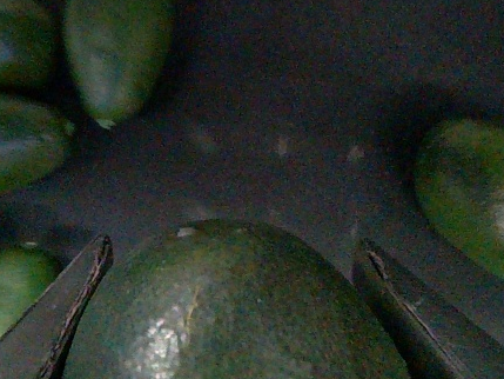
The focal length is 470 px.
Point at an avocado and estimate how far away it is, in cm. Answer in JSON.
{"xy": [223, 321], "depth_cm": 6.2}
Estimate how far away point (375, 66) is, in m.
0.263
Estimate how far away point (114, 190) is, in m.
0.262
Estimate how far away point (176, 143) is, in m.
0.265
